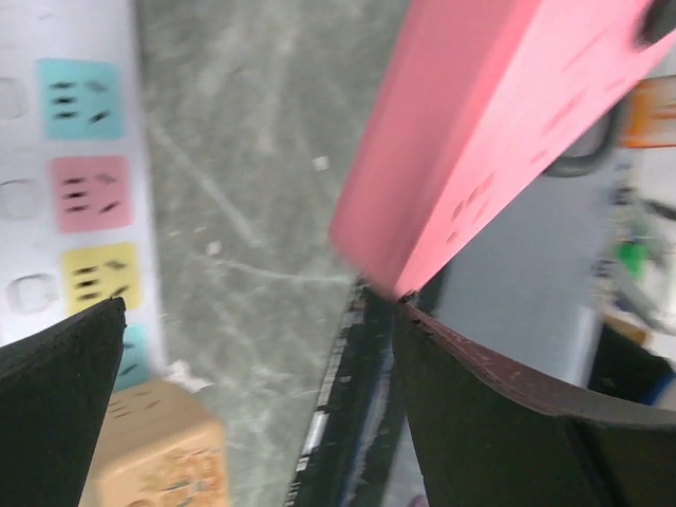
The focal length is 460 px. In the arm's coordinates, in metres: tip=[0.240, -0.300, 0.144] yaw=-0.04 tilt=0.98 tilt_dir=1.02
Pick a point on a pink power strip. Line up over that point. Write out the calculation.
Pink power strip: at (511, 69)
Where the gripper would land: (145, 276)
Error right in the picture ~ 0.021 m
Error up in the picture ~ 0.063 m
Picture right, in the arm's axes = (cos(yaw), sin(yaw)) = (cos(-0.04), sin(-0.04)) = (0.999, -0.040)
Picture up, in the arm's axes = (-sin(yaw), cos(yaw)) = (0.040, 0.999)
Move = error right * picture right + error up * picture up = 0.021 * (0.999, -0.040) + 0.063 * (0.040, 0.999) = (0.023, 0.062) m
Goal = tip + move = (0.240, -0.300) + (0.023, 0.062) = (0.263, -0.238) m
Length of the move = sqrt(0.023**2 + 0.062**2) = 0.066 m
Lined up already (within 0.02 m)? 0.066 >= 0.02, so no
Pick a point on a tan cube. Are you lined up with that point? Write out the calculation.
Tan cube: at (160, 459)
Where the gripper would land: (145, 276)
Error right in the picture ~ -0.014 m (as if seen from straight overhead; perspective puts the point's pixel right of the landing spot)
Error up in the picture ~ -0.069 m
Picture right, in the arm's axes = (cos(yaw), sin(yaw)) = (cos(-0.04), sin(-0.04)) = (0.999, -0.040)
Picture up, in the arm's axes = (-sin(yaw), cos(yaw)) = (0.040, 0.999)
Move = error right * picture right + error up * picture up = -0.014 * (0.999, -0.040) + (-0.069) * (0.040, 0.999) = (-0.017, -0.068) m
Goal = tip + move = (0.240, -0.300) + (-0.017, -0.068) = (0.223, -0.368) m
Length of the move = sqrt((-0.017)**2 + (-0.068)**2) = 0.070 m
Lined up (within 0.02 m)? 0.070 >= 0.02, so no
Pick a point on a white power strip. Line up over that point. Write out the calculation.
White power strip: at (38, 57)
Where the gripper would land: (145, 276)
Error right in the picture ~ -0.048 m
Error up in the picture ~ 0.097 m
Picture right, in the arm's axes = (cos(yaw), sin(yaw)) = (cos(-0.04), sin(-0.04)) = (0.999, -0.040)
Picture up, in the arm's axes = (-sin(yaw), cos(yaw)) = (0.040, 0.999)
Move = error right * picture right + error up * picture up = -0.048 * (0.999, -0.040) + 0.097 * (0.040, 0.999) = (-0.044, 0.099) m
Goal = tip + move = (0.240, -0.300) + (-0.044, 0.099) = (0.196, -0.201) m
Length of the move = sqrt((-0.044)**2 + 0.099**2) = 0.108 m
Lined up already (within 0.02 m)? 0.108 >= 0.02, so no
